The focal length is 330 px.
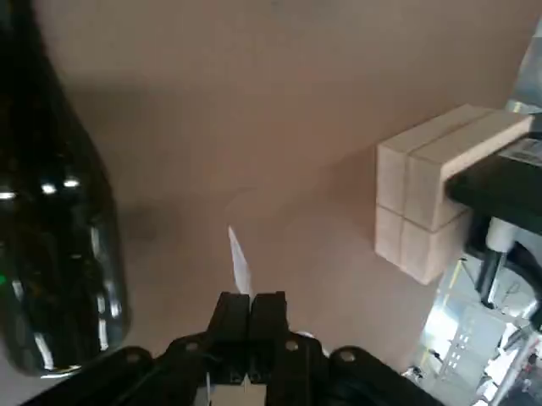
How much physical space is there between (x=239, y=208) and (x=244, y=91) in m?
0.12

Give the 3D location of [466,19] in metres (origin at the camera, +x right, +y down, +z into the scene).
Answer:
(0.261, -0.255, 0.440)

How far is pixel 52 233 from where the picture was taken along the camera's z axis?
197 millimetres

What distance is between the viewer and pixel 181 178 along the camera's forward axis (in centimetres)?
31.0

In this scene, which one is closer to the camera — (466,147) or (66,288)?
(66,288)

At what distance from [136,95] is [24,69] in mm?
85

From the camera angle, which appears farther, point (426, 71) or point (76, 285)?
point (426, 71)

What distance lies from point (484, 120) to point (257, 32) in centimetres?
35.0

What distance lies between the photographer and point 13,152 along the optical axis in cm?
18.4

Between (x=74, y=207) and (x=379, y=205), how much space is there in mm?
404

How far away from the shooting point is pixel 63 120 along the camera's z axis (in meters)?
0.20

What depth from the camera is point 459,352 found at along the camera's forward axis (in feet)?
9.21

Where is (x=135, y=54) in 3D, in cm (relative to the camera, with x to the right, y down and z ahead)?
(-10.5, -11.6, 24.8)

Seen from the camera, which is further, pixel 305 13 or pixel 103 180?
pixel 305 13

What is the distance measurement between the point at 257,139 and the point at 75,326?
22.4cm

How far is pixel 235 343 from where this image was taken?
0.10m

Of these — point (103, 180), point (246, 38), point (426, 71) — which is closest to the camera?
point (103, 180)

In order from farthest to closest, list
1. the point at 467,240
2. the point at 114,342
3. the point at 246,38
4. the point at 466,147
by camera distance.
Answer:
the point at 467,240
the point at 466,147
the point at 246,38
the point at 114,342

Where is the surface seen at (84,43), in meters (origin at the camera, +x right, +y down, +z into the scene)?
(-0.133, -0.115, 0.229)

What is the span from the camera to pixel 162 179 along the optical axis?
300 mm

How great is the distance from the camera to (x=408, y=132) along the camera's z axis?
456 millimetres

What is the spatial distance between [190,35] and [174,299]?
0.27 metres

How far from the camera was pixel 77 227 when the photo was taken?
20.6 cm
